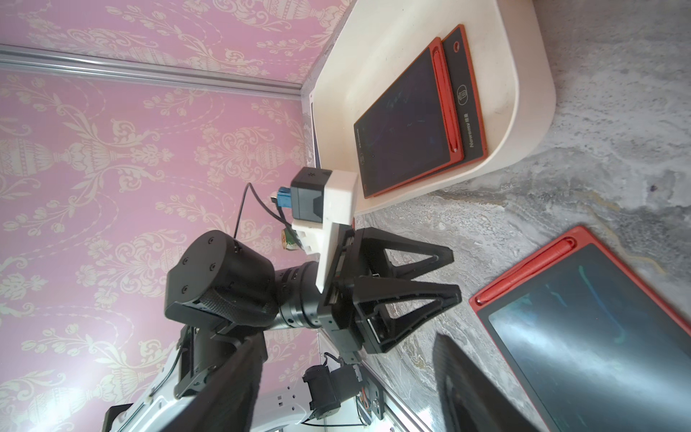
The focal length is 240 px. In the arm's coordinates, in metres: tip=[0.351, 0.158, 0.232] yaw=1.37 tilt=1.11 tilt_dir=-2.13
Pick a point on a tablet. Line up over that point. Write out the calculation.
Tablet: pixel (594, 342)
Going straight down, the gripper lands at: (588, 261)
Gap right in the picture ≈ 0.009 m
Gap up in the picture ≈ -0.063 m
Picture right, in the arm's axes = (cos(yaw), sin(yaw)) = (cos(1.37), sin(1.37)) = (0.199, 0.980)
Picture up, in the arm's axes = (-sin(yaw), cos(yaw)) = (-0.980, 0.199)
Move = gap right × picture right + gap up × picture up = 0.009 × (0.199, 0.980) + (-0.063) × (-0.980, 0.199) = (0.064, -0.004) m
Target = tip + move = (0.351, 0.158) + (0.064, -0.004) = (0.415, 0.154) m
Distance to move = √(0.064² + (-0.004)²) = 0.064 m
Lined up to begin with (within 0.02 m)? 0.064 ≥ 0.02, so no
